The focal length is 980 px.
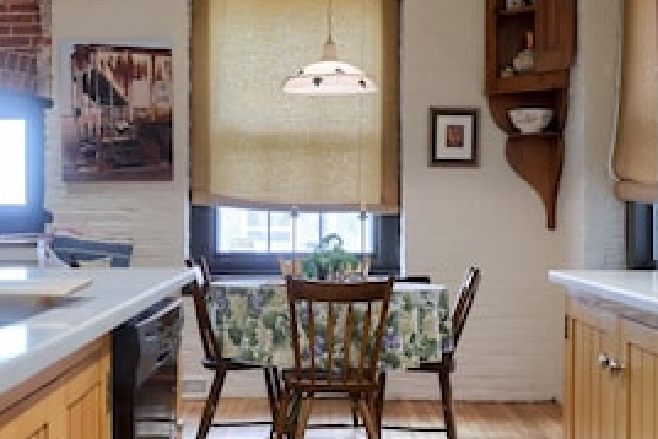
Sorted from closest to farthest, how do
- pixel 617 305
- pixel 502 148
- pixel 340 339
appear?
pixel 617 305 < pixel 340 339 < pixel 502 148

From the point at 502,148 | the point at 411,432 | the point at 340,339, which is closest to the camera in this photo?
the point at 340,339

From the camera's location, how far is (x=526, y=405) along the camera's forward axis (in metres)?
5.49

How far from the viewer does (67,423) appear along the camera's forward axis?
1465mm

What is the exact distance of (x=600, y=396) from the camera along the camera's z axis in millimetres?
2502

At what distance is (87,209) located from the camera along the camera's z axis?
5.52 metres

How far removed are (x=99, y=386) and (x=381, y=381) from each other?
2549 mm

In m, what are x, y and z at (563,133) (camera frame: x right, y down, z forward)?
(1.29, -0.48, 5.48)

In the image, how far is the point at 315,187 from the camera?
5649 millimetres

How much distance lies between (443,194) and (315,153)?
77 centimetres

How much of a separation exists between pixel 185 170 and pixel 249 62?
28.6 inches

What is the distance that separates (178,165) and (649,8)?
8.59 ft

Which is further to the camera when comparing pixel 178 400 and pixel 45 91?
pixel 45 91

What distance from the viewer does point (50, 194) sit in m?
5.51

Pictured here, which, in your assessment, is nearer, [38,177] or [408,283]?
[408,283]

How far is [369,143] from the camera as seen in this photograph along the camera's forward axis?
18.6 ft

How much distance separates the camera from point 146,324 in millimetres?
1898

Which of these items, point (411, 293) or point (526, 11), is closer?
point (411, 293)

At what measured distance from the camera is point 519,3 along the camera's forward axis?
17.9ft

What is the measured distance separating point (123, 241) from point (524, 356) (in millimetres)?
2352

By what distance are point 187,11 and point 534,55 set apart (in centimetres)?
195

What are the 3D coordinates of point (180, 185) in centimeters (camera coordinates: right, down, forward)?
(-86, -20, 557)

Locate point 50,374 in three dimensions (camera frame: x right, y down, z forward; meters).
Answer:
(-0.40, 0.22, 1.37)
